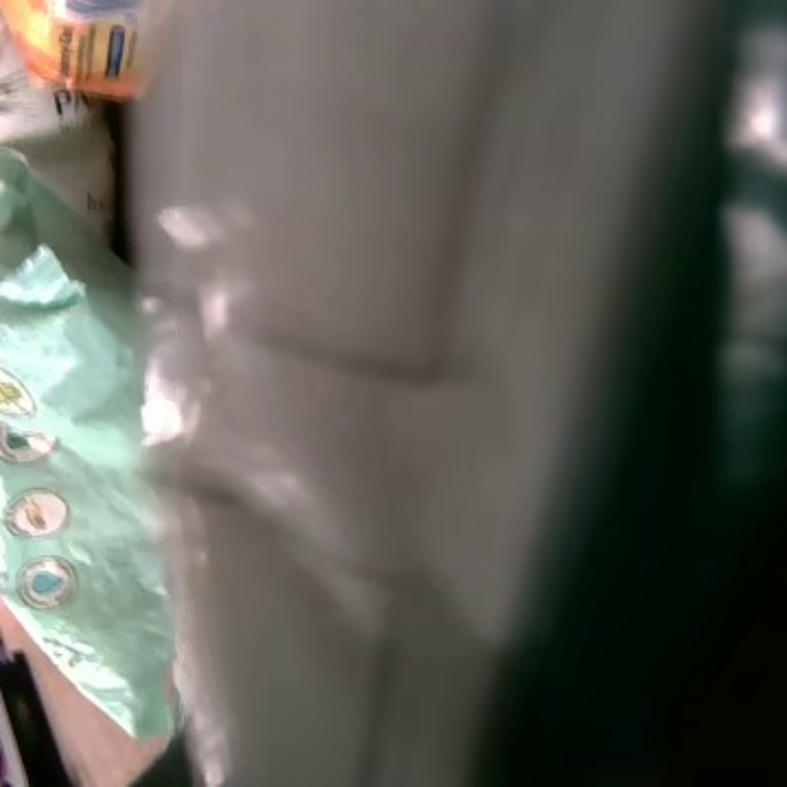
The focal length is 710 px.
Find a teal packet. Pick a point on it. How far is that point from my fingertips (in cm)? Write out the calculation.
Where the fingertips would meet: at (342, 651), depth: about 9.5 cm
Teal packet: at (40, 348), depth: about 12.7 cm
Ahead = object depth - fingertip depth = 12.7 - 9.5 = 3.2 cm
Right of the fingertips: about -5.4 cm
Down from the fingertips: about -4.2 cm
Distance = sqrt(ahead^2 + right^2 + down^2) = sqrt(3.2^2 + (-5.4)^2 + (-4.2)^2) = 7.6 cm
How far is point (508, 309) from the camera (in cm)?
8.5
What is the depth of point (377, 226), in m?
0.10
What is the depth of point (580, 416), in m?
0.08
